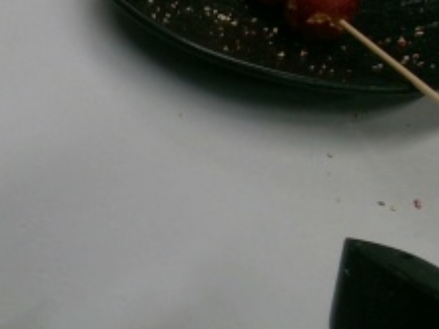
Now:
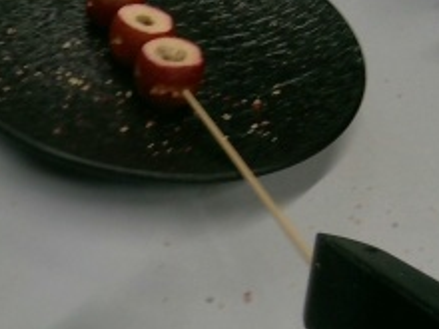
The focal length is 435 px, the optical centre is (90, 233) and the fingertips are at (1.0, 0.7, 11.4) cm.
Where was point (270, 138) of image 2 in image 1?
[428, 65]
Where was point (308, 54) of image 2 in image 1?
out of view
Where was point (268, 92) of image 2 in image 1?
[411, 33]
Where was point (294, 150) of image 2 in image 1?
out of view
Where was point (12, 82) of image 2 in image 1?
[169, 12]
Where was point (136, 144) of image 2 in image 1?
[296, 65]
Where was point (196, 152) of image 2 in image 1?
[357, 74]
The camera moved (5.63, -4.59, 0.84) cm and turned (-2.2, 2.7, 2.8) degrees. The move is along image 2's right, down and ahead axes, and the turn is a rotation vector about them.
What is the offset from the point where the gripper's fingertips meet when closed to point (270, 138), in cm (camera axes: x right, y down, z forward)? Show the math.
Match in image 1: (428, 65)
Lens distortion: small
Without the rotation = (428, 65) rotated by (2.2, -2.7, -2.8) degrees = (393, 36)
Shift in x = 393 − 270 = 123 px
Pixels from centre = 393 − 90 = 303 px
Depth = (focal length × move right − pixels from centre × move ahead) ÷ shift = (435 × 5.63 − 303 × 0.84) ÷ 123 = (2449.05 − 254.52) ÷ 123 = 2194.53 ÷ 123 = 17.8 cm
Right of the camera = (x − centre x) × depth ÷ focal length = (270 − 90) × 17.8 ÷ 435 = 7.4 cm
Down from the camera = (y − centre y) × depth ÷ focal length = (138 − 233) × 17.8 ÷ 435 = -3.9 cm
From the fingertips = (right, down, depth) − fingertips = (7.4, -3.9, 17.8) − (1.0, 0.7, 11.4) = (6.4, -4.6, 6.4) cm
Would closing now pinch that exact spot? no
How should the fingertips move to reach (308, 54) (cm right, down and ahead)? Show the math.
Match in image 1: out of view, so can't triangulate
Depth by eye ≈ 21.4 cm
Right of the camera = (x − centre x) × depth ÷ focal length = (308 − 90) × 21.4 ÷ 435 = 10.7 cm
Down from the camera = (y − centre y) × depth ÷ focal length = (54 − 233) × 21.4 ÷ 435 = -8.8 cm
From the fingertips = (right, down, depth) − fingertips = (10.7, -8.8, 21.4) − (1.0, 0.7, 11.4) = (9.7, -9.5, 10.0) cm
Would closing now pinch that exact spot? no
